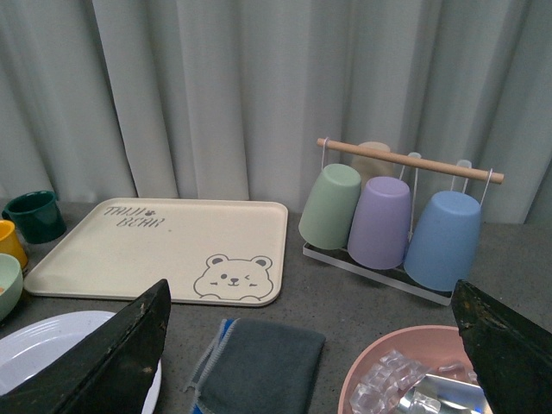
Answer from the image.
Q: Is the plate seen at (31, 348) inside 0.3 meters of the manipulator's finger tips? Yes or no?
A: no
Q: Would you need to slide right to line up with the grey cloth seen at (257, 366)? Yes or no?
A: no
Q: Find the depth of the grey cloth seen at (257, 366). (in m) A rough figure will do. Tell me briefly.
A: Depth: 0.37 meters.
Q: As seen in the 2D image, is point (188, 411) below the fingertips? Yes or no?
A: Yes.
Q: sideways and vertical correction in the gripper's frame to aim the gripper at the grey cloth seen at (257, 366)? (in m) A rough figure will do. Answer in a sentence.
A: Move the gripper 0.03 meters to the left and 0.26 meters down.
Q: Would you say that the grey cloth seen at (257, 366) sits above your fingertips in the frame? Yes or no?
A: No.
